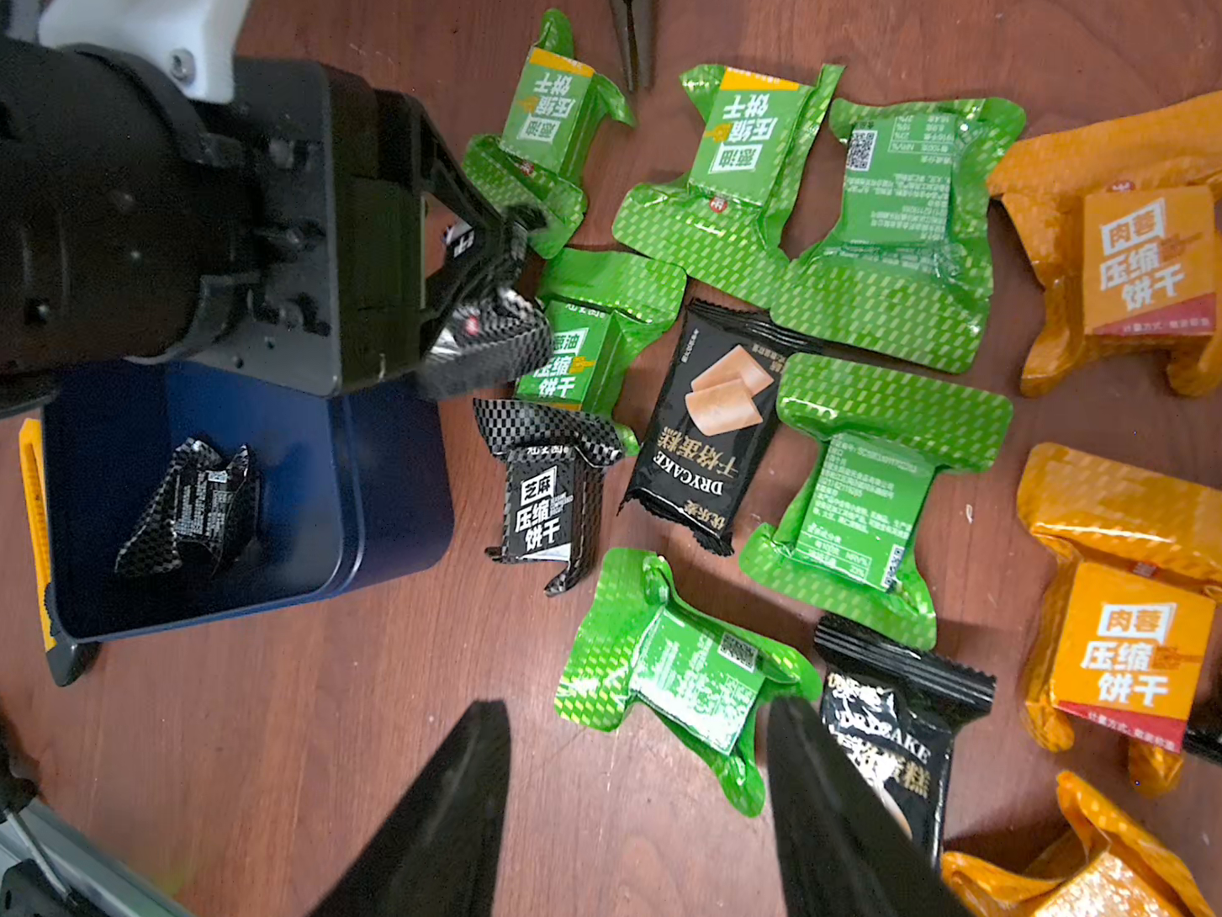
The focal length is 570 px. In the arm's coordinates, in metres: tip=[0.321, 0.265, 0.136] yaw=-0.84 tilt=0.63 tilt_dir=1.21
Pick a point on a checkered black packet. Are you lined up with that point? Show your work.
Checkered black packet: pixel (480, 338)
Spot straight below the gripper: (757, 594)
Gap right in the picture ≈ -0.101 m
Gap up in the picture ≈ 0.090 m
Picture right, in the arm's axes = (cos(yaw), sin(yaw)) = (cos(-0.84), sin(-0.84)) = (0.667, -0.745)
Picture up, in the arm's axes = (-sin(yaw), cos(yaw)) = (0.745, 0.667)
Move = gap right × picture right + gap up × picture up = -0.101 × (0.667, -0.745) + 0.090 × (0.745, 0.667) = (0.000, 0.135) m
Goal = tip + move = (0.321, 0.265) + (0.000, 0.135) = (0.321, 0.400) m
Distance to move = √(0.000² + 0.135²) = 0.135 m
Lined up (within 0.02 m)? 0.135 ≥ 0.02, so no
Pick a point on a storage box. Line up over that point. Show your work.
Storage box: pixel (395, 477)
Spot straight below the gripper: (757, 594)
Gap right in the picture ≈ -0.140 m
Gap up in the picture ≈ 0.040 m
Picture right, in the arm's axes = (cos(yaw), sin(yaw)) = (cos(-0.84), sin(-0.84)) = (0.667, -0.745)
Picture up, in the arm's axes = (-sin(yaw), cos(yaw)) = (0.745, 0.667)
Move = gap right × picture right + gap up × picture up = -0.140 × (0.667, -0.745) + 0.040 × (0.745, 0.667) = (-0.064, 0.131) m
Goal = tip + move = (0.321, 0.265) + (-0.064, 0.131) = (0.257, 0.396) m
Distance to move = √((-0.064)² + 0.131²) = 0.146 m
Lined up to begin with (within 0.02 m)? 0.146 ≥ 0.02, so no
